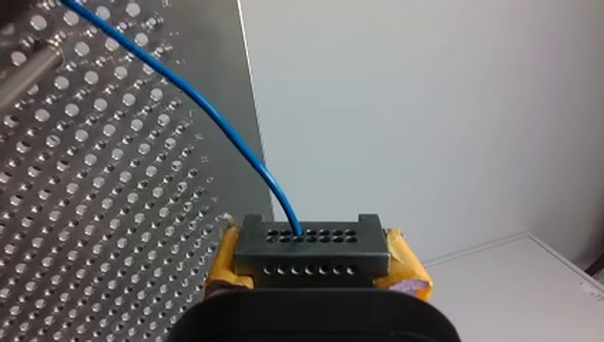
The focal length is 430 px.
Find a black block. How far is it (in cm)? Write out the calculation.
Position in the image: (311, 250)
Edge pixels: (235, 250), (388, 250)
Size in pixels = 388 − 235 = 153 px
Actual size ≈ 4.0 cm
Distance = focal length × actual size / size in pixels = 430 × 4.0 / 153 = 11.2 cm
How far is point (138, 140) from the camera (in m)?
0.34
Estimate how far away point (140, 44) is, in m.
0.30
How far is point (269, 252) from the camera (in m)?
0.11
